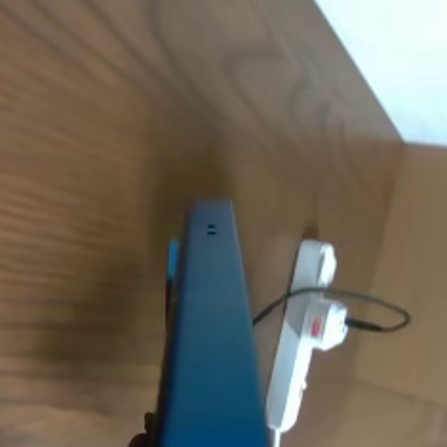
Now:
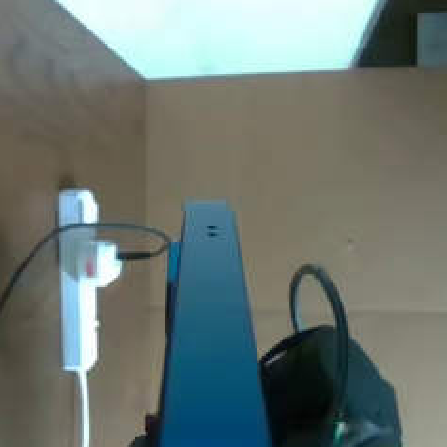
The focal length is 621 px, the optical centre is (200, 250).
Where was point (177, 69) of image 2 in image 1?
[446, 136]
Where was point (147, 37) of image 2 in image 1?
[428, 98]
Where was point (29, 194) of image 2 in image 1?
[276, 237]
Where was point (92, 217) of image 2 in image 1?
[328, 275]
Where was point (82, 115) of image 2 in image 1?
[341, 167]
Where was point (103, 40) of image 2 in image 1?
[377, 95]
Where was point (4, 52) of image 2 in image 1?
[290, 91]
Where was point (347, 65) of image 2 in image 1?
out of view
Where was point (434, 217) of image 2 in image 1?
out of view
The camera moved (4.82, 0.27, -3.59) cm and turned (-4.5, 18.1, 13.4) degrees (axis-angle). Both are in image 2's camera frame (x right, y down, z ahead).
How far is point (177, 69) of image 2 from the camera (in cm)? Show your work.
Same point in image 1: (446, 136)
Lens distortion: small
Corrected for the turn = (446, 136) rotated by (4.5, -18.1, -13.4) degrees = (206, 64)
Parallax in x = 206 - 177 = 29 px
Pixels from centre = 206 - 200 = 6 px
Depth = (focal length · move right - pixels from centre · move ahead) / parallax = (621 · 4.82 - 6 · (-3.59)) / 29 = (2993.22 - (-21.54)) / 29 = 3014.76 / 29 = 104.0 cm
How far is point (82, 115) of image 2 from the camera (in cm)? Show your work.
Same point in image 1: (341, 167)
Lens distortion: small
Corrected for the turn = (341, 167) rotated by (4.5, -18.1, -13.4) degrees = (116, 111)
Parallax in x = 116 - 82 = 34 px
Pixels from centre = 116 - 200 = -84 px
Depth = (focal length · move right - pixels from centre · move ahead) / parallax = (621 · 4.82 - (-84) · (-3.59)) / 34 = (2993.22 - 301.56) / 34 = 2691.66 / 34 = 79.2 cm
